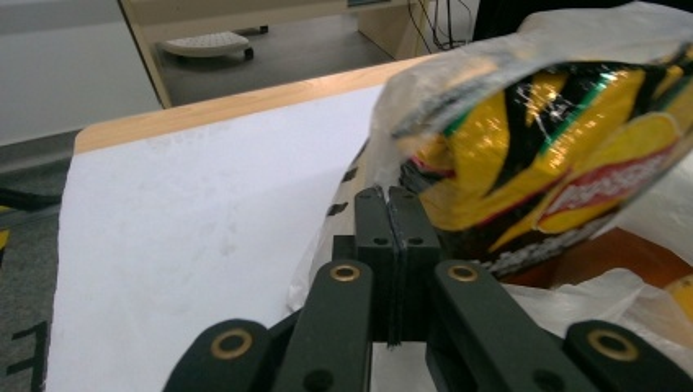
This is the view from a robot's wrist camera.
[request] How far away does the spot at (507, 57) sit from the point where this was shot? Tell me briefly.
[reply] Measured from the camera, the spot at (507, 57) is 3.9 inches away.
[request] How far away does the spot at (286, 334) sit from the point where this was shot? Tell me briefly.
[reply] Measured from the camera, the spot at (286, 334) is 2.6 inches away.
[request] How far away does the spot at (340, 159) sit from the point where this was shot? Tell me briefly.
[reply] Measured from the camera, the spot at (340, 159) is 14.4 inches away.
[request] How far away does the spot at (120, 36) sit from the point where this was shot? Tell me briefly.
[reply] Measured from the camera, the spot at (120, 36) is 44.9 inches away.
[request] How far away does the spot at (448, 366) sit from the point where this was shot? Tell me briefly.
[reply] Measured from the camera, the spot at (448, 366) is 2.8 inches away.
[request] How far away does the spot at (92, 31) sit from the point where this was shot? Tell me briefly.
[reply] Measured from the camera, the spot at (92, 31) is 43.2 inches away.
